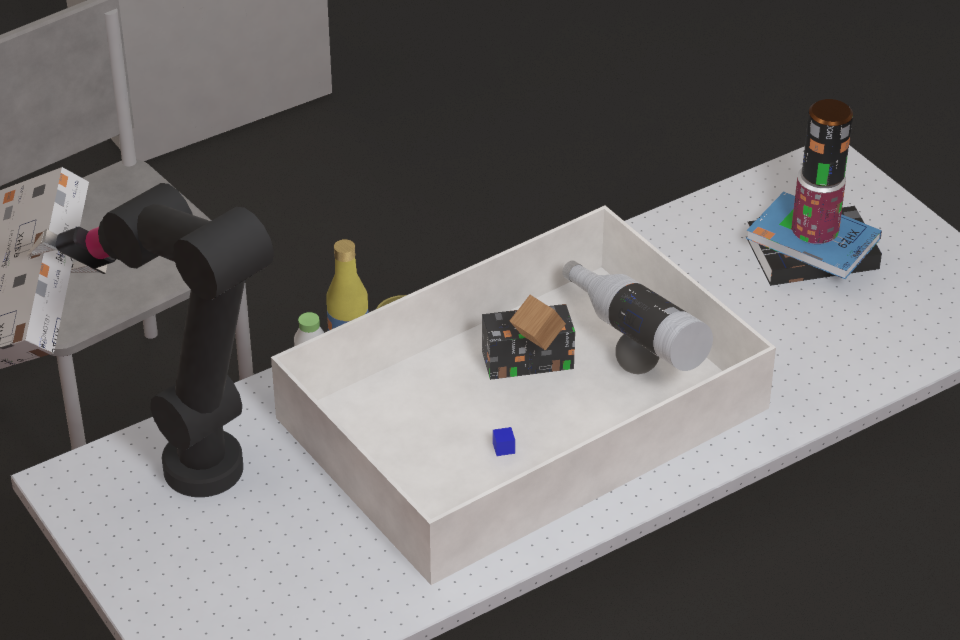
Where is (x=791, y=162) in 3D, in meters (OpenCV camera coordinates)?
(0.517, -0.261, 3.807)

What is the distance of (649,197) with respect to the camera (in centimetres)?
524.0

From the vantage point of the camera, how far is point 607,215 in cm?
352.2

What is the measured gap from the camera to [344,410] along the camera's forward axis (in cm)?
335.5

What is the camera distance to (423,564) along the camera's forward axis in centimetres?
309.5

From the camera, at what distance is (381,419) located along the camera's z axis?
10.959 ft

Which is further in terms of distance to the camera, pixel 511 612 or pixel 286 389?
pixel 511 612

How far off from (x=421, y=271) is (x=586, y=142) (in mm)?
604

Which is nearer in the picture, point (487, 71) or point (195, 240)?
point (195, 240)

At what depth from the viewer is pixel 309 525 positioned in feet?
10.450

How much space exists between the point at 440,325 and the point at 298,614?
1.874 ft

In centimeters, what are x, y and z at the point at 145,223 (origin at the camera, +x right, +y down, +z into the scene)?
(-45.0, -13.0, 308.9)

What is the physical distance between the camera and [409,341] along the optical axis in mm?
3421

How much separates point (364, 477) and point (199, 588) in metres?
0.269

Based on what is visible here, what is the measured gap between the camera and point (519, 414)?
3348mm

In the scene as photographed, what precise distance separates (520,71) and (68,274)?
8.080 feet

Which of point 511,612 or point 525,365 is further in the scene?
point 511,612
